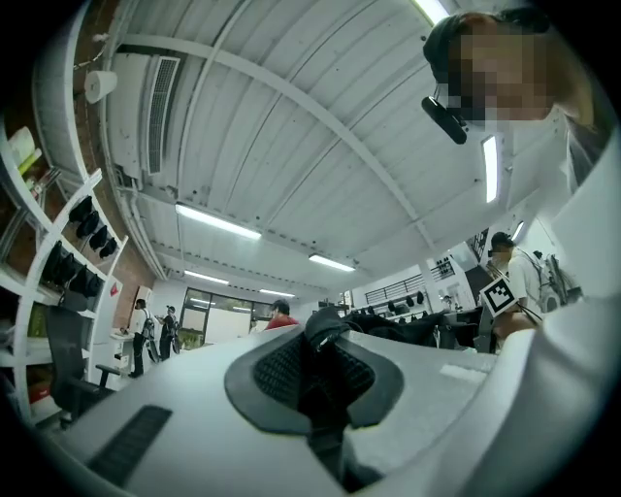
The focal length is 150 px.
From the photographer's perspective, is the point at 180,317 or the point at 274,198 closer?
the point at 274,198

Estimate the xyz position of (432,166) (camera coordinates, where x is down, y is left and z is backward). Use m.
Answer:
(-1.162, -1.681, -1.533)

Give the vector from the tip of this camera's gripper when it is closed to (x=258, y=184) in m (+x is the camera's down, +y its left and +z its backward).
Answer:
(-0.940, 0.713, -1.730)

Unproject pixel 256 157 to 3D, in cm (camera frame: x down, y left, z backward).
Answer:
(-109.3, 63.7, -151.6)

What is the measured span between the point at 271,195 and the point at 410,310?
12.419ft

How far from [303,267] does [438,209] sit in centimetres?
339.8

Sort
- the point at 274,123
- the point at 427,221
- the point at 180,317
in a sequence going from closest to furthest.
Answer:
the point at 274,123 → the point at 427,221 → the point at 180,317

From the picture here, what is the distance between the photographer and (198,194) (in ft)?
6.053

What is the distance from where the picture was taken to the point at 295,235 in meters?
2.833

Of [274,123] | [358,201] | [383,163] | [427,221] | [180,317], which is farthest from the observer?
[180,317]

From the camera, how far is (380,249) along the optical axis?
11.143 feet

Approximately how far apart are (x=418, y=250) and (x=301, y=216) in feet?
11.005

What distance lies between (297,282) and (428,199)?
4478 millimetres

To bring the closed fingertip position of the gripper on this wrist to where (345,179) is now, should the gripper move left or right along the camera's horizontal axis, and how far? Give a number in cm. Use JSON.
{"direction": "right", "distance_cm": 46.0}

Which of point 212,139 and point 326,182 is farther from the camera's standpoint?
point 326,182

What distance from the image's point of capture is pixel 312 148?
146.8 centimetres

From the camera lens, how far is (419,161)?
1508mm

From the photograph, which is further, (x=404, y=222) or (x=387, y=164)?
(x=404, y=222)

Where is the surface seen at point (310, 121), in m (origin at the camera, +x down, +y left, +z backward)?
(-1.308, 0.007, -1.220)

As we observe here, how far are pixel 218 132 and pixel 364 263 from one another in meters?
4.122

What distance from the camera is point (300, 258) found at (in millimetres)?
3625

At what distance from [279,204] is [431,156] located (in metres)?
2.242

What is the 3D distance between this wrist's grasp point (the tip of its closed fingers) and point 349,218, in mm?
2534

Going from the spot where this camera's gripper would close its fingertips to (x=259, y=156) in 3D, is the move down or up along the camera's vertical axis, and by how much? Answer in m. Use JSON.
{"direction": "up", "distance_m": 1.153}

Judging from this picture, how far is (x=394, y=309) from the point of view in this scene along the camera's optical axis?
320.1 cm

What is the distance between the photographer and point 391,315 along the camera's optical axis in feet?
10.878

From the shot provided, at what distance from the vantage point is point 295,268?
4.113 meters
